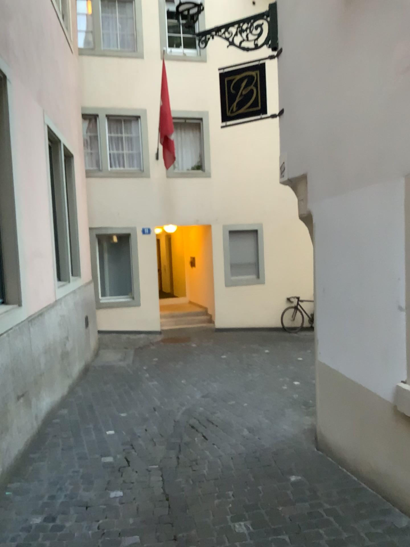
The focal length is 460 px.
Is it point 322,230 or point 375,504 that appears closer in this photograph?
point 375,504

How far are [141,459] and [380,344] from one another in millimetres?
2115

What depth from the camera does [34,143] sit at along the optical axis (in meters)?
4.90

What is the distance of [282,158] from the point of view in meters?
4.30

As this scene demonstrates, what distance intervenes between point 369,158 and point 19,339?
3.15m

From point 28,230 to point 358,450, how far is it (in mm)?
3435

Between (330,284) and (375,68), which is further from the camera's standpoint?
(330,284)

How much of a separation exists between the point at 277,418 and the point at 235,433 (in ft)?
1.91

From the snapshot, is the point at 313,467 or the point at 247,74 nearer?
the point at 313,467

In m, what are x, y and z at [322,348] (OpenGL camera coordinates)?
(0.91, -0.62, -3.50)

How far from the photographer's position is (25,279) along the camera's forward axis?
4.23 metres

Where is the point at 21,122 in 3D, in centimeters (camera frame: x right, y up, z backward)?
(-170, 135, -425)

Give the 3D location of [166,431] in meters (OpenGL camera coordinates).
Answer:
(-0.36, -1.56, -4.33)

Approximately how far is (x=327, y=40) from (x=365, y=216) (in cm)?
139

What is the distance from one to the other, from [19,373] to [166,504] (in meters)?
1.71

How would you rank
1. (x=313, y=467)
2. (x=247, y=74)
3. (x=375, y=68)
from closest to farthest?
(x=375, y=68), (x=313, y=467), (x=247, y=74)

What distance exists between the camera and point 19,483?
10.8 feet

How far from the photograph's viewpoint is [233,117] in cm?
462

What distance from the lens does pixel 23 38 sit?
4.45 meters

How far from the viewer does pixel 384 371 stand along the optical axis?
9.07 feet

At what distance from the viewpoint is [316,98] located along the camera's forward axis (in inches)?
139

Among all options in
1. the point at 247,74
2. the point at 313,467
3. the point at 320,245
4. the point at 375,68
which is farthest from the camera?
the point at 247,74

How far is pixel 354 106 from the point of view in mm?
2959
